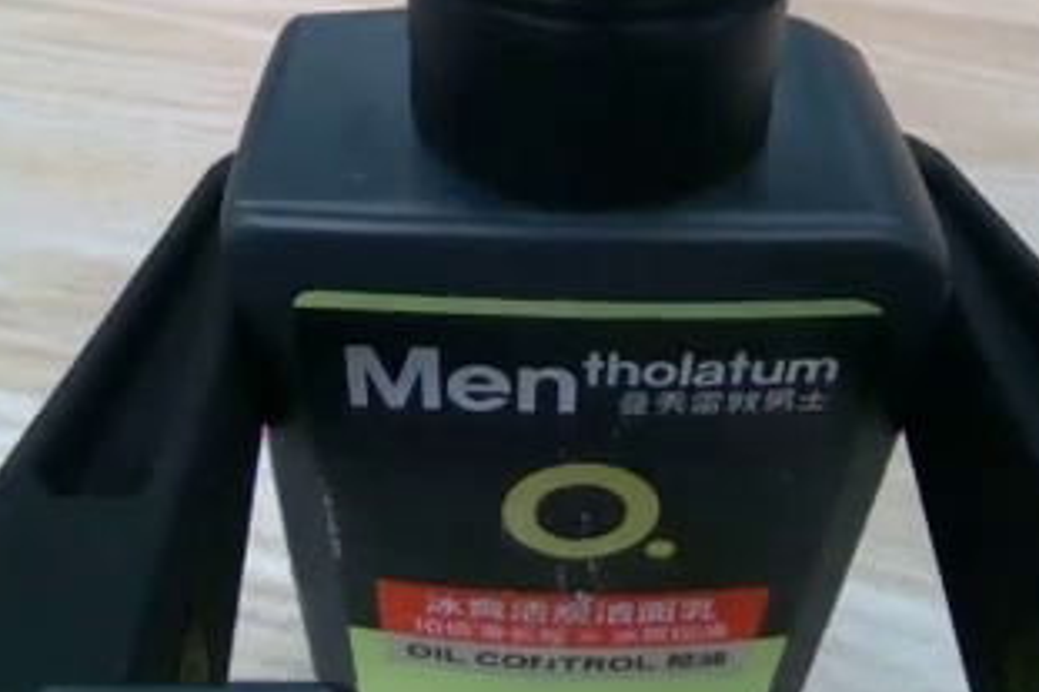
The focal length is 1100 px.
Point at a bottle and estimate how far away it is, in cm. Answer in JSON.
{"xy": [586, 252], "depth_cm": 8.7}
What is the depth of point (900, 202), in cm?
9.0
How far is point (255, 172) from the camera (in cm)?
9.1
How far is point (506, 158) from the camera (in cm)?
8.7
